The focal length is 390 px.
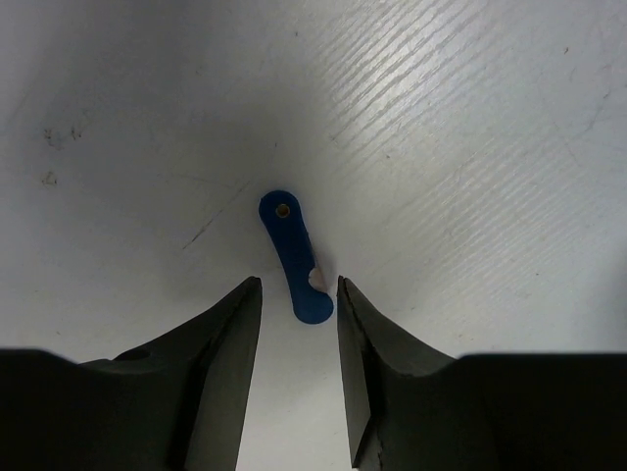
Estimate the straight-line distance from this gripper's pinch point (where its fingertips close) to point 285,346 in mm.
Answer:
44

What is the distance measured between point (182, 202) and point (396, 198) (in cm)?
7.9

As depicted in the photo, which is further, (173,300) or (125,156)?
(173,300)

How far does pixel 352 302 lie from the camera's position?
11.1 cm

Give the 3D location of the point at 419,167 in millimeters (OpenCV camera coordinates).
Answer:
(38, -27, 138)

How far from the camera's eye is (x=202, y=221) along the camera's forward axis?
143 mm

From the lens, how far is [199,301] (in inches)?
6.36

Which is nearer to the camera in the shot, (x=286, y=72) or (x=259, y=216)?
(x=286, y=72)

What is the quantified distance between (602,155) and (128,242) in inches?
7.11

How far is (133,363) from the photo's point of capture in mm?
63

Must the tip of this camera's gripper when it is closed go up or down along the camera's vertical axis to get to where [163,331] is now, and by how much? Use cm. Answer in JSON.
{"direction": "down", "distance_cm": 2.3}

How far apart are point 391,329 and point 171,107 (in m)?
0.095

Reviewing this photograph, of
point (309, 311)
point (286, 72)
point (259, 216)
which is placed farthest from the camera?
point (309, 311)

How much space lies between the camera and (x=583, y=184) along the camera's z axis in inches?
5.77

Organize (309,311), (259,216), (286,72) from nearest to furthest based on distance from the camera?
(286,72) → (259,216) → (309,311)

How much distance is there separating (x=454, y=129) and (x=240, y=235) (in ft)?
0.283

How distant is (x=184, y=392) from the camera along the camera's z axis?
6.3cm

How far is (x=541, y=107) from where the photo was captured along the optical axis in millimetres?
130

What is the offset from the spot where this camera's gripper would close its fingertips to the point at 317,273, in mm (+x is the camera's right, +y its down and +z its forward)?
(8, -4, 8)

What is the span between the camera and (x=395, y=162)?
0.137m

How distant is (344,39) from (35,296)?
154 mm

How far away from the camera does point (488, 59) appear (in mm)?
121

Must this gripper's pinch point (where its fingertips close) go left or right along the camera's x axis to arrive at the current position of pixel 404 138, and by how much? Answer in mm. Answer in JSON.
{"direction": "right", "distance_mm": 38}

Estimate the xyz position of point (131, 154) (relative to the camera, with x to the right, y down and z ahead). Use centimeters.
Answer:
(-6.1, -2.9, 12.9)

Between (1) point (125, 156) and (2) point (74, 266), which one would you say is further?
(2) point (74, 266)

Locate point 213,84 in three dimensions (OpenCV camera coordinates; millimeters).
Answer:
(-32, -49, 120)

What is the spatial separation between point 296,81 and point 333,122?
0.058 feet
